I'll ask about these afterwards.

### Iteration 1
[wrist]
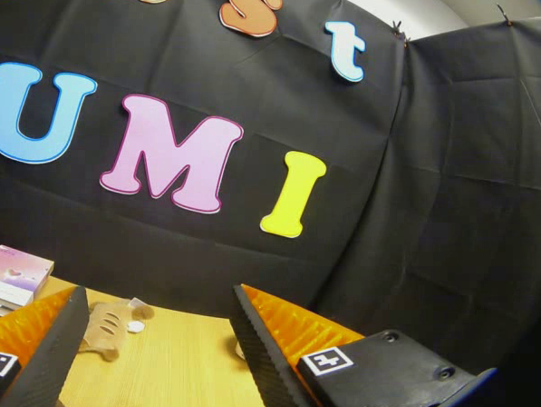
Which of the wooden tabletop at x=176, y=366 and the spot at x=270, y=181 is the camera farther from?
the spot at x=270, y=181


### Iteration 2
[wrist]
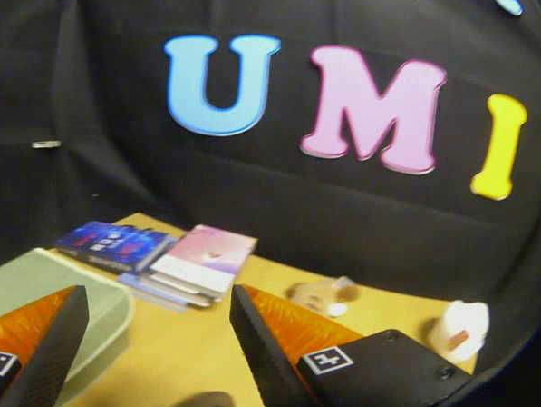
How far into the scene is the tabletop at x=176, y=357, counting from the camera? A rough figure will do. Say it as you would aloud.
four hundred fifty-one millimetres

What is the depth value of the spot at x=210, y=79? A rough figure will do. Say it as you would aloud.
seven hundred sixty-seven millimetres

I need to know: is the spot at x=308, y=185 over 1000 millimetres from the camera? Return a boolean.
false

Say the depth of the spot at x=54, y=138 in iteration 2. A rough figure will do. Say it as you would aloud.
nine hundred twenty-seven millimetres


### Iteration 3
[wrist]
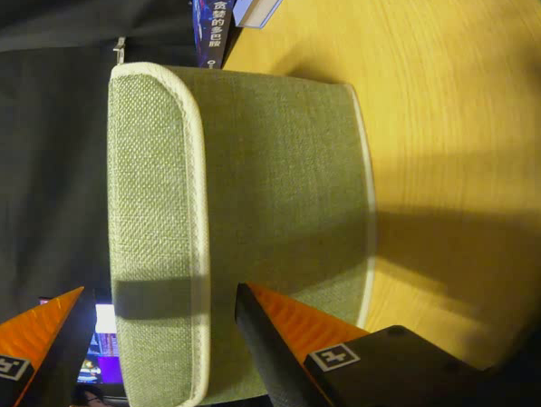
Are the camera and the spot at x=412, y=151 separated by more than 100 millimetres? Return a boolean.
true

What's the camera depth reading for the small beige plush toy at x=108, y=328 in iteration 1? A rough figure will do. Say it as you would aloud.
five hundred one millimetres

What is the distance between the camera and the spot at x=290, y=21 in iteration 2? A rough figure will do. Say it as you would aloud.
six hundred fifty-two millimetres

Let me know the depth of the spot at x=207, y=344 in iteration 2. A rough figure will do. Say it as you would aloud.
five hundred two millimetres

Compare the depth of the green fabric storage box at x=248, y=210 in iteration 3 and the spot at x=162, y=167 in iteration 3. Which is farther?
the green fabric storage box at x=248, y=210 in iteration 3

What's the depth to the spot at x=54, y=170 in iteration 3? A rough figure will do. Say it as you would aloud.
eight hundred twenty-one millimetres

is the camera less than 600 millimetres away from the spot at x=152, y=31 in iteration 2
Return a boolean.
false

